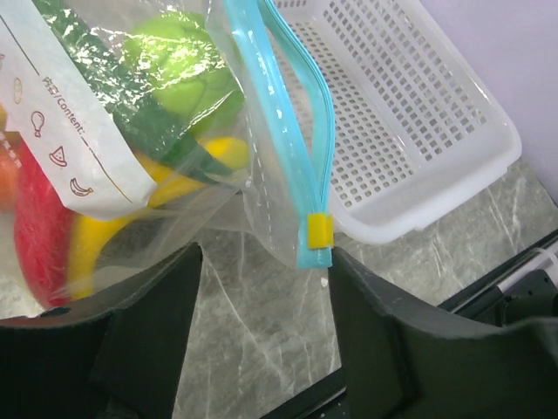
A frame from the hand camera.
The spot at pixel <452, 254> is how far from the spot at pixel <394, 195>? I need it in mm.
It's about 102 millimetres.

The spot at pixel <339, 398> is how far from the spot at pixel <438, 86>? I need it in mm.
It's about 346 millimetres.

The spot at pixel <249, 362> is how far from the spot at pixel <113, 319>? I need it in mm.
It's about 226 millimetres.

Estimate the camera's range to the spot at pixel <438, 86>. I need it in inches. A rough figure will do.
Around 15 inches.

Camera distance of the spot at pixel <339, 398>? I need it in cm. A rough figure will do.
Maybe 29 centimetres.

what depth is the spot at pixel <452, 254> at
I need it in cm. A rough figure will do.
The depth is 40 centimetres.

